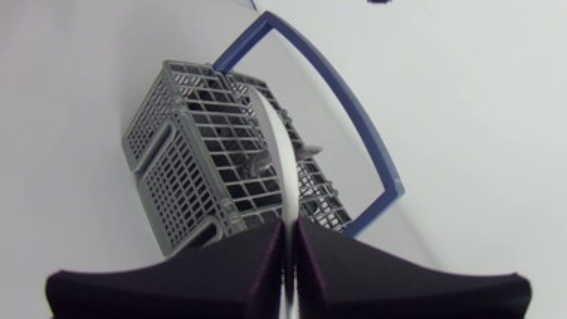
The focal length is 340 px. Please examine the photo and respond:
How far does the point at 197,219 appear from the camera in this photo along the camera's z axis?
273mm

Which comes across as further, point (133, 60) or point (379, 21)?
point (379, 21)

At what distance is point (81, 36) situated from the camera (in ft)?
1.308

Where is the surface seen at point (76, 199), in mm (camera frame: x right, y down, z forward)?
(-195, 40, 278)

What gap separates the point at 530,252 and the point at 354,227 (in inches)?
24.31

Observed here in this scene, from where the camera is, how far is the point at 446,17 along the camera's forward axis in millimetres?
674

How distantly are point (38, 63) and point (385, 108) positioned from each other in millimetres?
718

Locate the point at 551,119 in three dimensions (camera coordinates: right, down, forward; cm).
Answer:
(56.9, -7.4, 55.4)

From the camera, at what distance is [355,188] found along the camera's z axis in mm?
685

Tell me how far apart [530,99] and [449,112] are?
0.194 meters

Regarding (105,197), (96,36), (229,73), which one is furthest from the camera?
(96,36)

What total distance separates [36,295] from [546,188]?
2.764 feet

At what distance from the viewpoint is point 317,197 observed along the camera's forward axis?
0.333 m

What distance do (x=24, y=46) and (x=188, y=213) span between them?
0.995ft

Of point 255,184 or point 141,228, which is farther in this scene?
point 141,228

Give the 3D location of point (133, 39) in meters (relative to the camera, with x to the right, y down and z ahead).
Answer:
(-0.242, -0.188, 0.481)

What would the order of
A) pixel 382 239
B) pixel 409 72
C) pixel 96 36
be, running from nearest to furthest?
1. pixel 96 36
2. pixel 382 239
3. pixel 409 72

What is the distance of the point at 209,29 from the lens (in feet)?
2.251

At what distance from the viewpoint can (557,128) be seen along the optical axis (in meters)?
0.546

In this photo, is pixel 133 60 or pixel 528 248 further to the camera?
pixel 528 248

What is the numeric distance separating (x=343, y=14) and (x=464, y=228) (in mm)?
622

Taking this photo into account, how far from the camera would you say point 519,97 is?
0.593m

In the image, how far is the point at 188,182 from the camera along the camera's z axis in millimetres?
283
